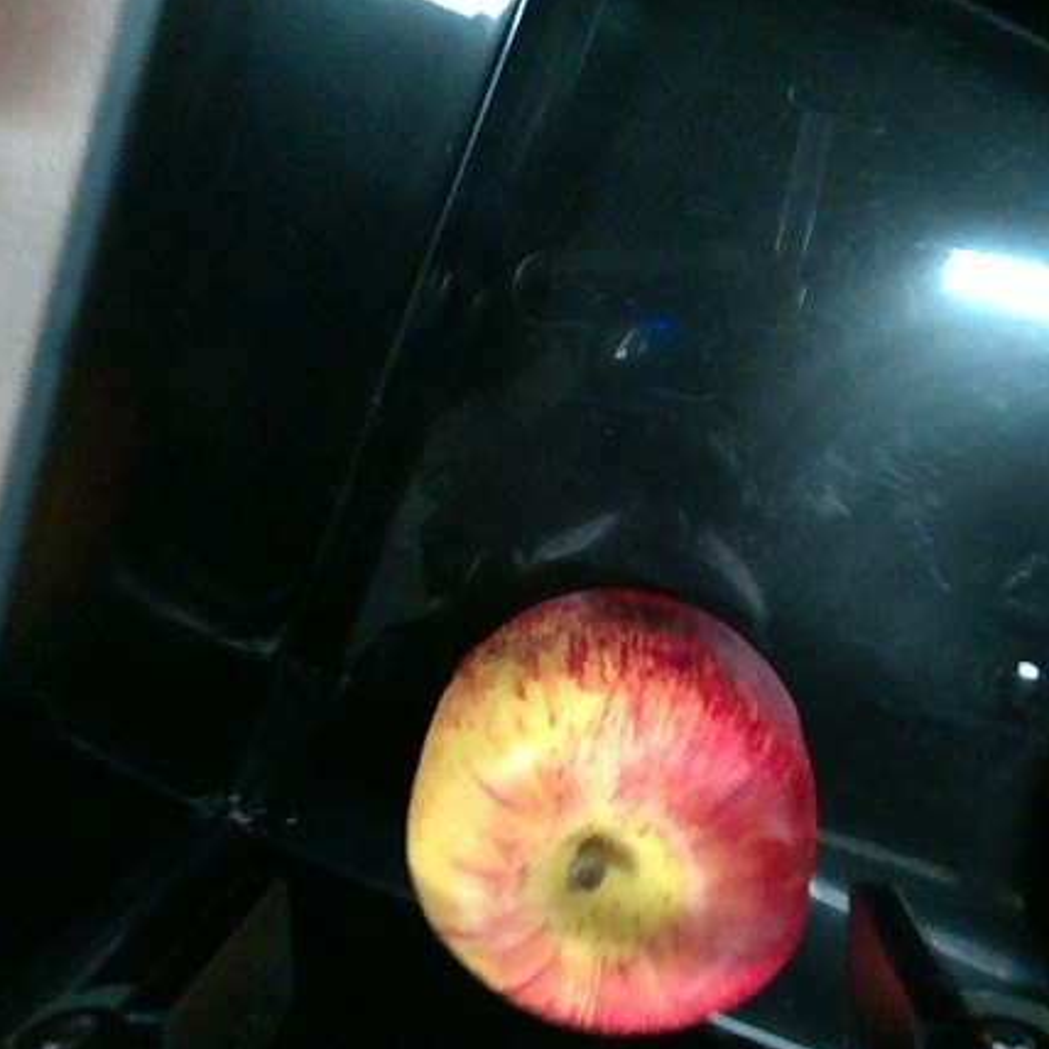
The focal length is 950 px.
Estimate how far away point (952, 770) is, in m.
0.21
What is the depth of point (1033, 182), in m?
0.18
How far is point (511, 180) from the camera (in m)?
0.18
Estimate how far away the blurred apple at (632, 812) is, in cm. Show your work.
Real size ≈ 6.6 cm
Edges: (408, 812), (814, 812)
Size in pixels = 814 − 408 = 406 px
Depth = focal length × real size ÷ size in pixels = 950 × 6.6 ÷ 406 = 15.4 cm
